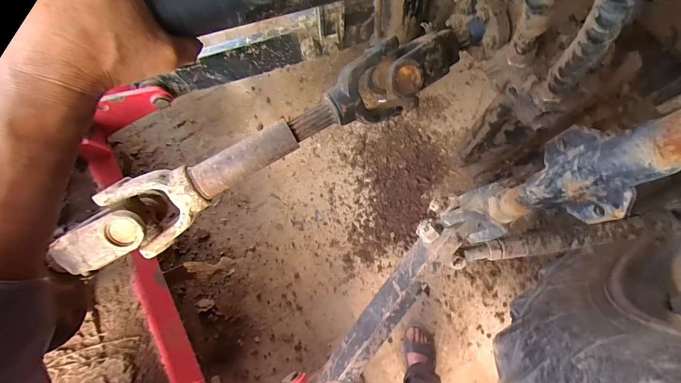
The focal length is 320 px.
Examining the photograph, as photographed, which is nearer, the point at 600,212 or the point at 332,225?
the point at 600,212

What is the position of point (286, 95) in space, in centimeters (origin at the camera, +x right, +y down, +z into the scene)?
(-27.1, -48.4, 158.8)

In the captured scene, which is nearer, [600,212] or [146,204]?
[600,212]

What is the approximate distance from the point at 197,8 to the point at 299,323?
1.219 m

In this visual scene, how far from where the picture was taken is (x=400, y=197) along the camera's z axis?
136.6cm

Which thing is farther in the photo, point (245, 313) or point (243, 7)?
point (245, 313)

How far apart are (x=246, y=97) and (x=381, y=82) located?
111.2cm

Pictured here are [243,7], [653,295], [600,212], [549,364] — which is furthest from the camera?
[653,295]

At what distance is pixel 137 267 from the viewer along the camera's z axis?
73.8 centimetres

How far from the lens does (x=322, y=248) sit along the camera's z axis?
133.9cm

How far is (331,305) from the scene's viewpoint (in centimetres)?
128.3

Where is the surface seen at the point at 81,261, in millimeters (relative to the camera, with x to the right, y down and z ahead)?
(-456, 123, 556)

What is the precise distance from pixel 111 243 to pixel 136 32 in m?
0.431

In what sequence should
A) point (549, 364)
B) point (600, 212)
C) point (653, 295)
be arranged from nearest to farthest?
point (600, 212), point (549, 364), point (653, 295)

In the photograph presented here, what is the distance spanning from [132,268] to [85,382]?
0.778 feet

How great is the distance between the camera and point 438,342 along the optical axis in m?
1.222

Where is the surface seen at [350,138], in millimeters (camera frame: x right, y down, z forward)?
(47, -247, 1474)

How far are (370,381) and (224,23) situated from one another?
4.186 feet

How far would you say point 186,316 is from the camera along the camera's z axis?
4.274 ft

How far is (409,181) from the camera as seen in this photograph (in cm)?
137.8

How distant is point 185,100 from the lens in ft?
5.355

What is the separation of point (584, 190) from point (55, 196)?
0.495 m

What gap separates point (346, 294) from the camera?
1287mm
